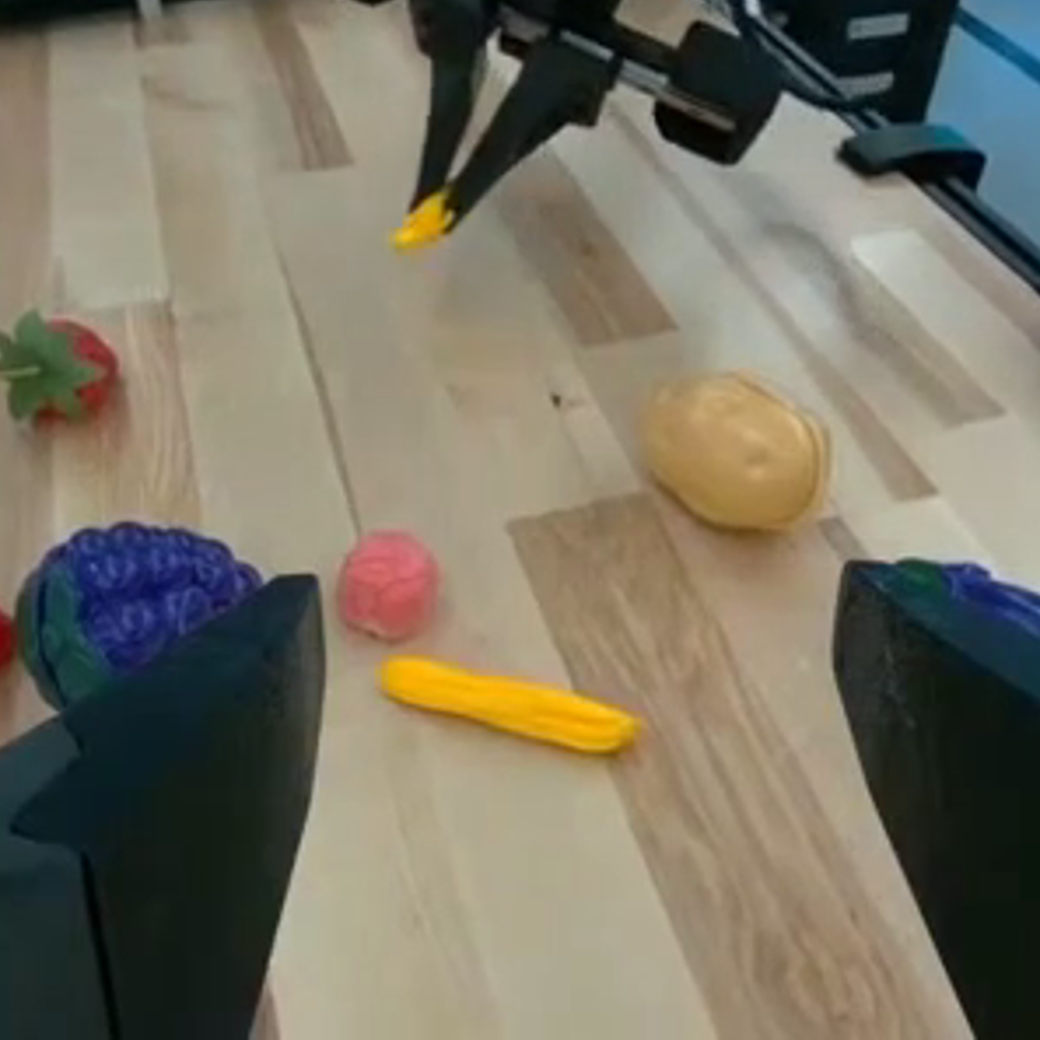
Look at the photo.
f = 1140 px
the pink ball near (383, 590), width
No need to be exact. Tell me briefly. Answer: The pink ball near (383, 590) has a width of 26 mm.
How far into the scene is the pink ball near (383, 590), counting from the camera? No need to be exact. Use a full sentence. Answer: Judging by eye, the pink ball near (383, 590) is 303 mm from the camera.
